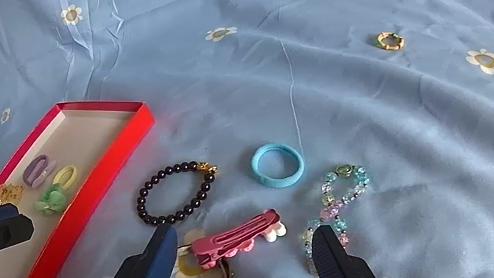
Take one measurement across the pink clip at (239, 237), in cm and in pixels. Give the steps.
Actual span ≈ 5.7 cm
Edges: (196, 257), (279, 219)
Span in the image = √((279 - 196)² + (257 - 219)²) = 91 px
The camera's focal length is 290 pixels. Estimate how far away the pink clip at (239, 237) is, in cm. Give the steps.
Depth = focal length · actual span / span in the image = 290 · 5.7 / 91 = 18.2 cm
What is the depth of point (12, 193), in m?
0.285
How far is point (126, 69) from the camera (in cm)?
40.9
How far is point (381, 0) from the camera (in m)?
0.315
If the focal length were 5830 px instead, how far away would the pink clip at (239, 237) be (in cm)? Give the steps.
Depth = focal length · actual span / span in the image = 5830 · 5.7 / 91 = 365.2 cm
